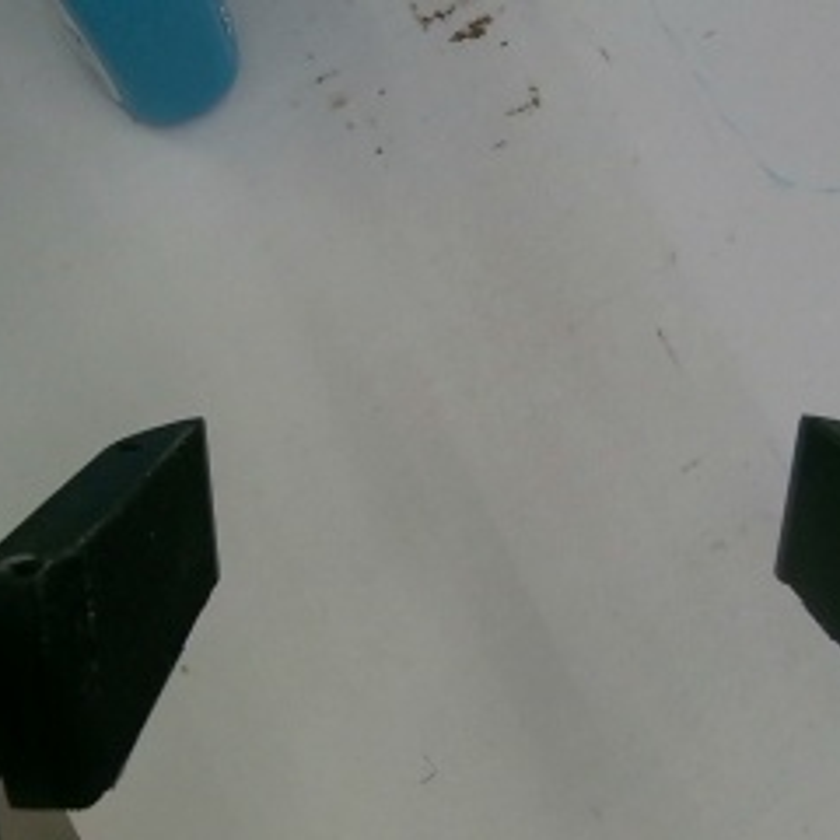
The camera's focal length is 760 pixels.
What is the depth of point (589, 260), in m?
0.257
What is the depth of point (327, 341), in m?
0.250
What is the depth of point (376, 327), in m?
0.251
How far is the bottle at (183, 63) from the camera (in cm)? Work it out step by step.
Physical span: about 4.5 cm
Endpoints: (89, 63), (236, 63)
Span in the image = 236 - 89 = 147 px
Depth = focal length * physical span / span in the image = 760 * 4.5 / 147 = 23.3 cm
